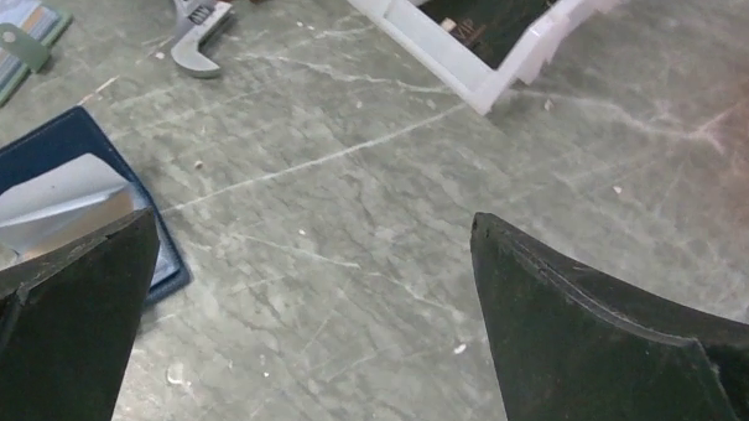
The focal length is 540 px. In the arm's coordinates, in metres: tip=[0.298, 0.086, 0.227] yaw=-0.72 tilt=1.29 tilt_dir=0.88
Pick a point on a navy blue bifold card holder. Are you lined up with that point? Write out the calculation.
Navy blue bifold card holder: at (72, 136)
Where the gripper would land, going straight down: (365, 325)
Offset right in the image: about -0.195 m
Offset up in the image: about 0.120 m
Image right, in the arm's axes = (cos(yaw), sin(yaw)) = (cos(-0.72), sin(-0.72)) = (0.752, -0.659)
Image up, in the arm's axes = (-sin(yaw), cos(yaw)) = (0.659, 0.752)
Move = offset right * image right + offset up * image up = -0.195 * (0.752, -0.659) + 0.120 * (0.659, 0.752) = (-0.068, 0.219) m
New position = tip + move = (0.298, 0.086) + (-0.068, 0.219) = (0.230, 0.305) m
Length of the move = sqrt((-0.068)^2 + 0.219^2) = 0.229 m
Lined up (within 0.02 m)? 0.229 >= 0.02, so no
